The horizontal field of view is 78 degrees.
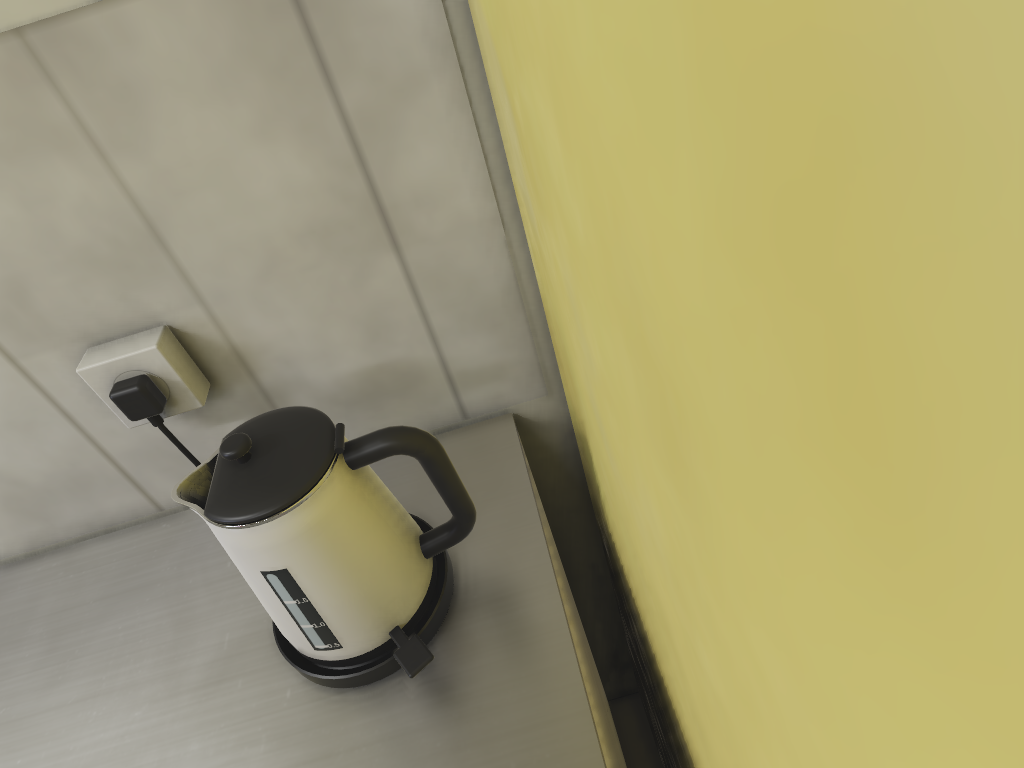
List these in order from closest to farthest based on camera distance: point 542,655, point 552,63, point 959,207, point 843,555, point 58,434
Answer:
point 959,207, point 843,555, point 552,63, point 542,655, point 58,434

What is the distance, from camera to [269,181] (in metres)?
0.563

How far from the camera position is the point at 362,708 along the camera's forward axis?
0.560 m

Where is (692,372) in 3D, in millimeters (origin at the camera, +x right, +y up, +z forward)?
(49, 3, 172)

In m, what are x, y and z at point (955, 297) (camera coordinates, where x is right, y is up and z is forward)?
(0.045, 0.009, 0.065)

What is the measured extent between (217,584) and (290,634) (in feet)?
0.646

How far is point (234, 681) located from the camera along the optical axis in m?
0.608

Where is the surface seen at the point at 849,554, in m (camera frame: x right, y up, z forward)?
(0.057, -0.029, 0.108)

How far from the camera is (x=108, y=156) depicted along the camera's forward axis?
527 mm

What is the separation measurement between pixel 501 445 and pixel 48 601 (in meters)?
0.558

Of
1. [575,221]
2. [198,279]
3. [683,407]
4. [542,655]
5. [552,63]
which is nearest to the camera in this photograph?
[683,407]

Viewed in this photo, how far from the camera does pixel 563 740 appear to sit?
0.503m

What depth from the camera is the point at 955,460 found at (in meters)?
0.072

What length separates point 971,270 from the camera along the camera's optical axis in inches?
2.41

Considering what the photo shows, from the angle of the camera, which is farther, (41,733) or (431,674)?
(41,733)

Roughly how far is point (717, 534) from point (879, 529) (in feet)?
0.356

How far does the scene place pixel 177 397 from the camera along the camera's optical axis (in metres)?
0.644

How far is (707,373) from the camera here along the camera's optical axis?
15.8 centimetres

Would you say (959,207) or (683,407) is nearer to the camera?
(959,207)

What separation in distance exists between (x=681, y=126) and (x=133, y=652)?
0.759 meters

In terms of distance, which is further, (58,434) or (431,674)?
(58,434)

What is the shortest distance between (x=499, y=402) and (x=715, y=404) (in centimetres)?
62.1

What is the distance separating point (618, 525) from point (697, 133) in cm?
49.1
